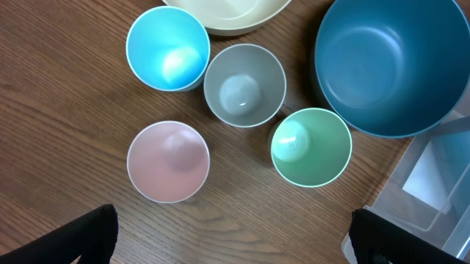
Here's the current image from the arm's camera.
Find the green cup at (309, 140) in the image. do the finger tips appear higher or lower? lower
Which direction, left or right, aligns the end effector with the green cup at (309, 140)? right
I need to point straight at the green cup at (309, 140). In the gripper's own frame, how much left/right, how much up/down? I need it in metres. right by 0.094 metres and down by 0.071 metres
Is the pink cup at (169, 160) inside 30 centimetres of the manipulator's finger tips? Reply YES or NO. YES
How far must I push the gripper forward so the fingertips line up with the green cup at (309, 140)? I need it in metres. 0.200 metres
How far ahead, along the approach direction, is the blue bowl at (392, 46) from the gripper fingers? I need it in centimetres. 25.4 centimetres
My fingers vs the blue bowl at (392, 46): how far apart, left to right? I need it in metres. right by 0.202 metres
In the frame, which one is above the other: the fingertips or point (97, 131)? point (97, 131)
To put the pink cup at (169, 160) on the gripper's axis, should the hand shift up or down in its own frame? down
